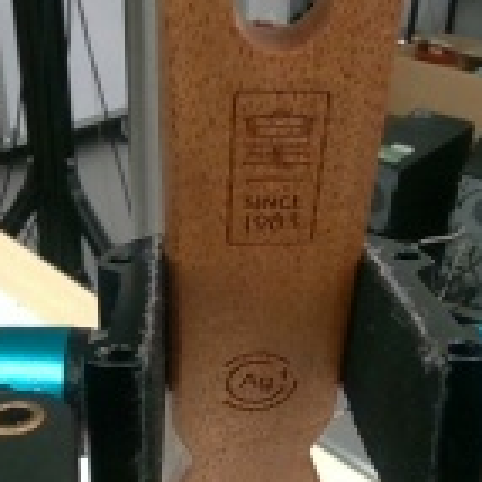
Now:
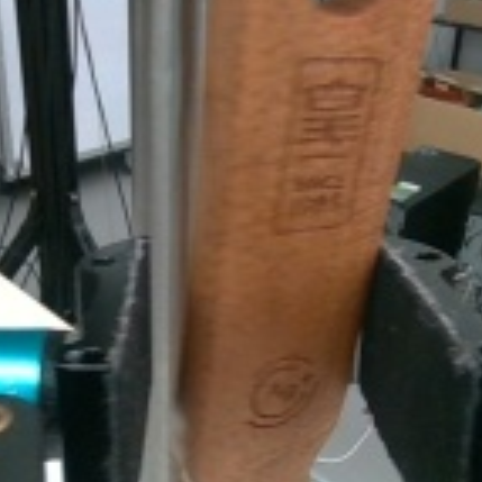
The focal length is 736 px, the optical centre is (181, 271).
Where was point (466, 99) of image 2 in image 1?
[460, 62]
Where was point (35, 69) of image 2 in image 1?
[29, 34]
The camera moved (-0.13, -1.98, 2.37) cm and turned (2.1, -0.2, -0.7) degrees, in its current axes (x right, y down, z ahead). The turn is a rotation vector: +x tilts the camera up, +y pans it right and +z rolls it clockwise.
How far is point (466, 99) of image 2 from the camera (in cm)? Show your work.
Match in image 1: (460, 62)
Lens distortion: small
Without the rotation = (460, 62) rotated by (-2.1, 0.2, 0.7) degrees = (463, 94)
Parallax in y = 94 - 99 = -5 px, too small to triangulate
Estimated depth ≈ 260.5 cm
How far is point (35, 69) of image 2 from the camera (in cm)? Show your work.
Match in image 1: (29, 34)
Lens distortion: small
Without the rotation = (29, 34) rotated by (-2.1, 0.2, 0.7) degrees = (36, 62)
Parallax in y = 62 - 69 = -7 px, too small to triangulate
Estimated depth ≈ 145.4 cm
